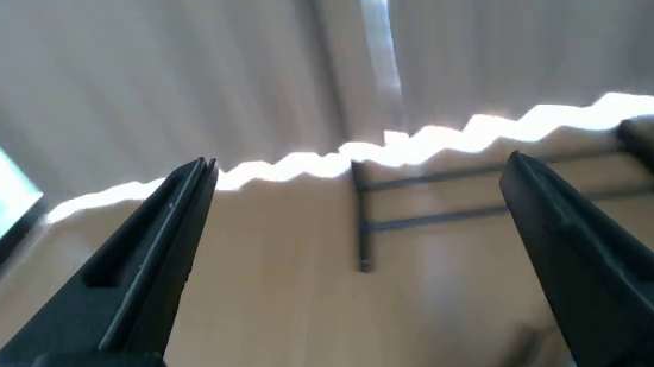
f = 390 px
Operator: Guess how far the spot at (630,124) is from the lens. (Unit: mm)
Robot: approximately 1104 millimetres
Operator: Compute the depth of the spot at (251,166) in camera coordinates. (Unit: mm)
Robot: approximately 1421 millimetres
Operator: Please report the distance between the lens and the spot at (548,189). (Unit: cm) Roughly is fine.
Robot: approximately 15 centimetres
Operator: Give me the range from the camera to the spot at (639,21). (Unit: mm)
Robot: approximately 989 millimetres
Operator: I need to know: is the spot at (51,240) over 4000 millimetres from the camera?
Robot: no
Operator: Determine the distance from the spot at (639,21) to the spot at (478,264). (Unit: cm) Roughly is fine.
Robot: approximately 74 centimetres
